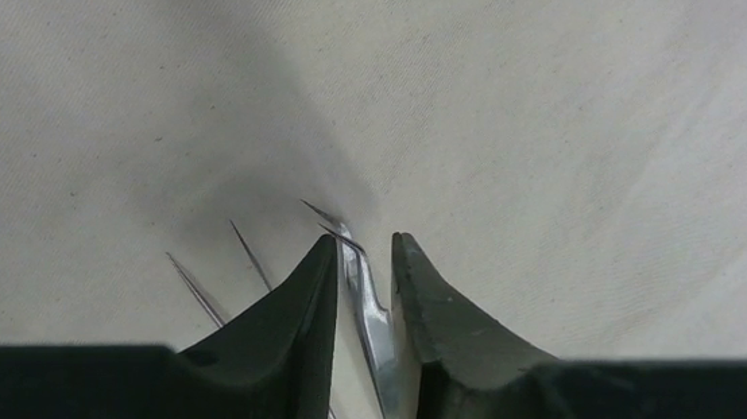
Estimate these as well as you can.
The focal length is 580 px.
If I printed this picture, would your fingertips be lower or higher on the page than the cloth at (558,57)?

lower

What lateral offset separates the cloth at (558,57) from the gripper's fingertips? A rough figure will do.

right 6 centimeters

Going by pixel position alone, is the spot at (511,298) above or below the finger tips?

below

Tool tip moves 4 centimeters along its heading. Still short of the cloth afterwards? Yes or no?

yes

